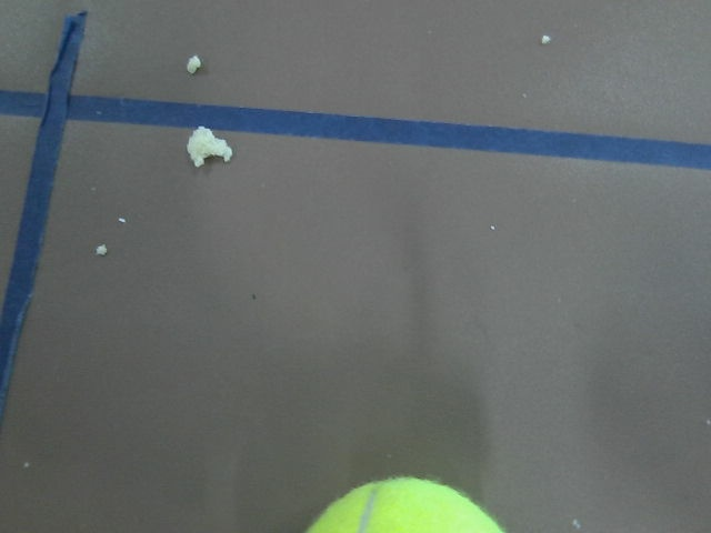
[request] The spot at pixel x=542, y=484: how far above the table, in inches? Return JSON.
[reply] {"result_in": 0.0}
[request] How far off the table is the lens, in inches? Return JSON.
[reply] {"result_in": 7.4}
